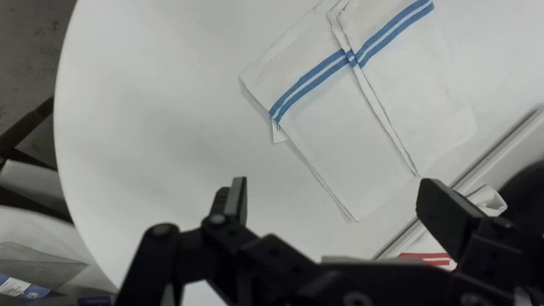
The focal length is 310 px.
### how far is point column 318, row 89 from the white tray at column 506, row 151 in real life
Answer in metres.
0.371 metres

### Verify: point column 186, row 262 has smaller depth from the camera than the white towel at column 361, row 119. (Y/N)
Y

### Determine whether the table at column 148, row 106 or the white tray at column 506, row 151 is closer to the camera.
the table

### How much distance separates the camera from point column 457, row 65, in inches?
18.6 inches

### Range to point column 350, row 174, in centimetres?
50.2 centimetres

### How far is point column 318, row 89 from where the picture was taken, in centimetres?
43.4 centimetres

